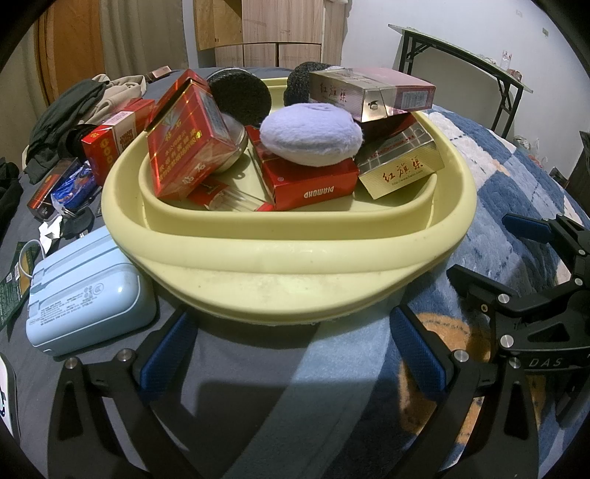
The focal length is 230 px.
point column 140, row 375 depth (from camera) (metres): 0.057
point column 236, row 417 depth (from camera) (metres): 0.078
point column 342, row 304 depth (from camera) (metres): 0.072
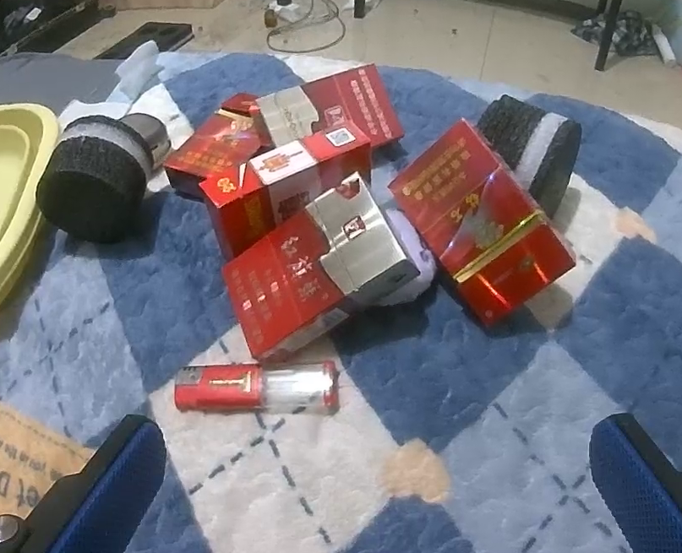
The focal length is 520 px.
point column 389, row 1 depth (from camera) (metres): 1.891
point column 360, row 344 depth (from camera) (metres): 0.348
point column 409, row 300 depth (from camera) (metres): 0.360
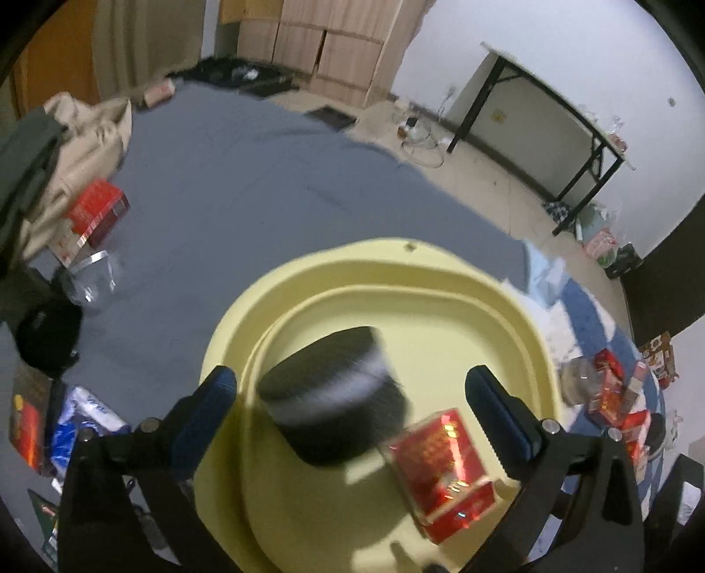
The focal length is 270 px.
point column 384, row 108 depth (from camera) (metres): 1.523
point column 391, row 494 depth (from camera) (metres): 0.139
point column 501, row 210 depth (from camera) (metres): 1.277
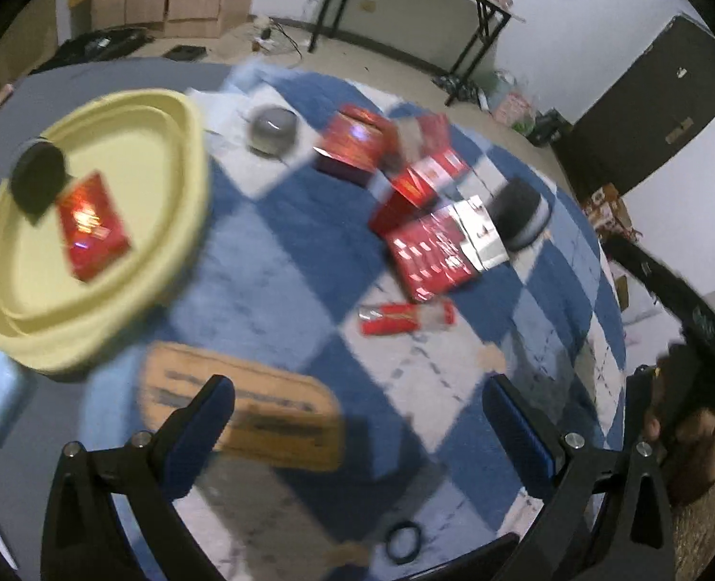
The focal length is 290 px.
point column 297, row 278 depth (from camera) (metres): 0.230
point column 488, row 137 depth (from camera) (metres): 1.482
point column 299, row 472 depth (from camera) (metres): 0.177
